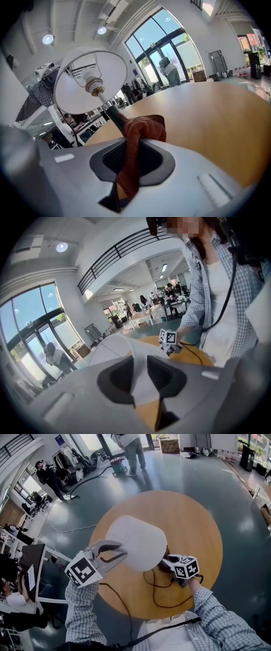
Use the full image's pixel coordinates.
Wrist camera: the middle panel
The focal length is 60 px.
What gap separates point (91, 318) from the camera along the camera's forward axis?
10.594ft

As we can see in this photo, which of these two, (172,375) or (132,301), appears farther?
(132,301)

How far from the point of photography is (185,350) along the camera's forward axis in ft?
1.269

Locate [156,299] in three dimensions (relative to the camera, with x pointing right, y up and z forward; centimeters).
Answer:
(177.3, 256.3, 589.9)

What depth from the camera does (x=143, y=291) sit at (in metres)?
5.770

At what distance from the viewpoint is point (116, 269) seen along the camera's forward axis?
177.5cm

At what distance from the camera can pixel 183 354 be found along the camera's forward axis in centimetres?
37.3

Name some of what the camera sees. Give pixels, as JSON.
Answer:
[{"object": "white shade", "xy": [112, 348]}]

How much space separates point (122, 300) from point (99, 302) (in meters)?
2.543

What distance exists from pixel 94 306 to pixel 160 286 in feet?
18.772

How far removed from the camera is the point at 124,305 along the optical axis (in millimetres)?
4746

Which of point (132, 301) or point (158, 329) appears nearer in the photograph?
point (158, 329)

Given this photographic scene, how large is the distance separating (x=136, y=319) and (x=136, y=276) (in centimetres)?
266.5

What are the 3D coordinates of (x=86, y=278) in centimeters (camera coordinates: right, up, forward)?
(-258.3, 231.7, 223.5)

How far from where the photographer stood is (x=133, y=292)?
596.4 cm

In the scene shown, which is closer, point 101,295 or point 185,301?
point 185,301

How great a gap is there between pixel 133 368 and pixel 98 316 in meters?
4.487

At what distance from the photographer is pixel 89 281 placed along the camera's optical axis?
7.553ft
